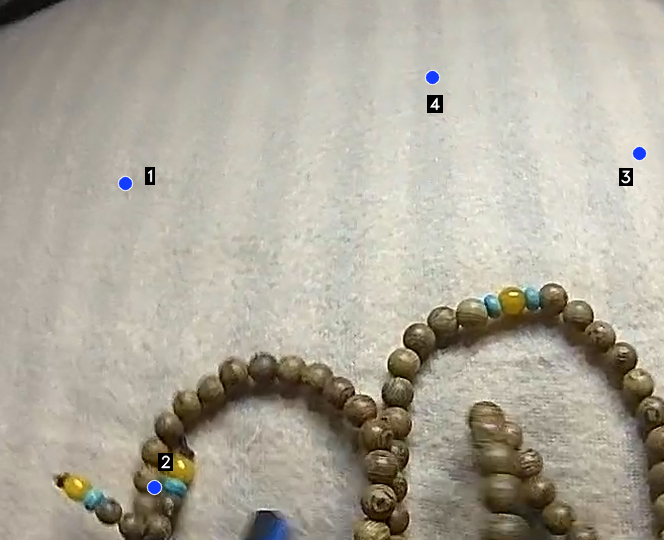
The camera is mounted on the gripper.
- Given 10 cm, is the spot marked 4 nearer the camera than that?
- No.
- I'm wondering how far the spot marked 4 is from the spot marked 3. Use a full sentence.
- The 3D distance between the spot marked 3 and the spot marked 4 comes to 6.4 cm.
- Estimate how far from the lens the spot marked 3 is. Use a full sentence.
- Looking through the camera, the spot marked 3 is about 14.7 cm away.
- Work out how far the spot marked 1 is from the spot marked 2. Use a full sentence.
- Measured point to point, the spot marked 1 and the spot marked 2 are 9.6 cm apart.
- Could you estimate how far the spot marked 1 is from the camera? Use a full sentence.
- From where the picture was taken, the spot marked 1 is about 18.3 cm away.
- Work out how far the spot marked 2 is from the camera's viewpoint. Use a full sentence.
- The camera sees the spot marked 2 at a depth of 12.5 cm.
